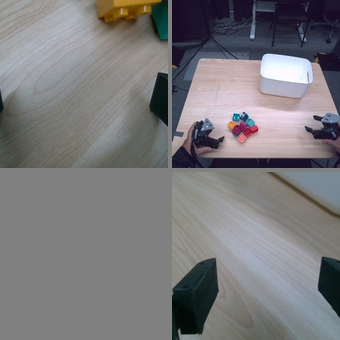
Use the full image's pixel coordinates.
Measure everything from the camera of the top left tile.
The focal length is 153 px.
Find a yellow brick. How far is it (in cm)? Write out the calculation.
Pixel: (123, 8)
Edge pixels: (96, 11), (150, 11)
Size in pixels = 150 - 96 = 54 px
Real size ~ 3.7 cm
Distance from the camera = focal length * real size / size in pixels = 153 * 3.7 / 54 = 10.5 cm
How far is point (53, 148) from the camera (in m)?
0.086
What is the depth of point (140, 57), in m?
0.109
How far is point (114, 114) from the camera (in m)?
0.094
